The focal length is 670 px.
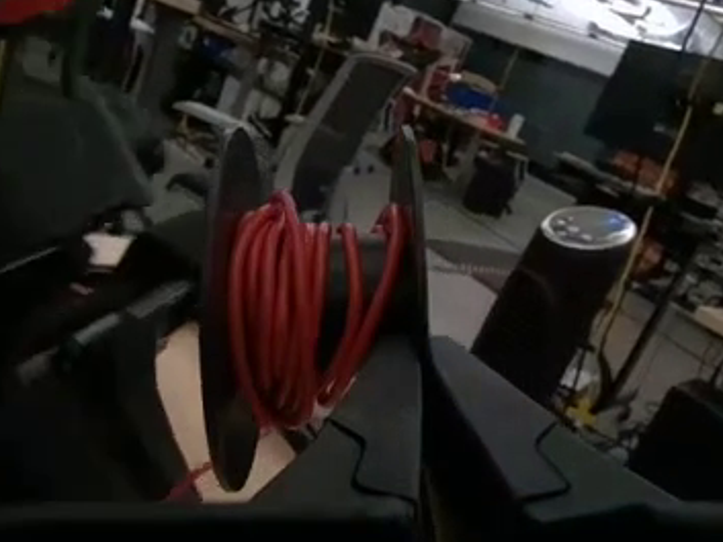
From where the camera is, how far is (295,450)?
0.552m

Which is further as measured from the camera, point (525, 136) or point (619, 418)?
point (525, 136)

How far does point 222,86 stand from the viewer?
157.60 inches

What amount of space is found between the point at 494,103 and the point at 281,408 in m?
5.297

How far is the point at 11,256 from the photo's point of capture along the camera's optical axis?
17.1 centimetres

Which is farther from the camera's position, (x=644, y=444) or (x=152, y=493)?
(x=644, y=444)

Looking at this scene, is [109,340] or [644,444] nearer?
[109,340]

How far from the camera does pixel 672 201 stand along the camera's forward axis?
2.317 m

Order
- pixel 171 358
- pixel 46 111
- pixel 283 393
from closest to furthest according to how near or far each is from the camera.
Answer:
pixel 283 393 < pixel 46 111 < pixel 171 358

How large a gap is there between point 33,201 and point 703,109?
244.3 centimetres

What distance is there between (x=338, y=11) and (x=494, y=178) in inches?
79.30

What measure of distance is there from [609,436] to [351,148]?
134.9 centimetres

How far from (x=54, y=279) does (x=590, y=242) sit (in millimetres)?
800

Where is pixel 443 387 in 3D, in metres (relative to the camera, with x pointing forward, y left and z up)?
(0.085, -0.010, -0.015)

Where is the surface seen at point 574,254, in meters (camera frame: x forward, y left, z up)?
(0.888, -0.283, 0.022)

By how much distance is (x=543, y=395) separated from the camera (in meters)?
0.981

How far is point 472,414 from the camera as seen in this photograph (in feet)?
0.248

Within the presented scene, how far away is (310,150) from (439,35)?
3609 millimetres

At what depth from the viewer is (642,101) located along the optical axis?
2407 millimetres

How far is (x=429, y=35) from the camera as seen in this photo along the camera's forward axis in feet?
17.107

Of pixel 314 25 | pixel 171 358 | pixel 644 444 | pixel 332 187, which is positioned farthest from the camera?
pixel 314 25

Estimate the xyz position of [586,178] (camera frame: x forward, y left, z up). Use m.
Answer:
(2.653, -0.899, 0.369)

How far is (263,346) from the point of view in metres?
0.112
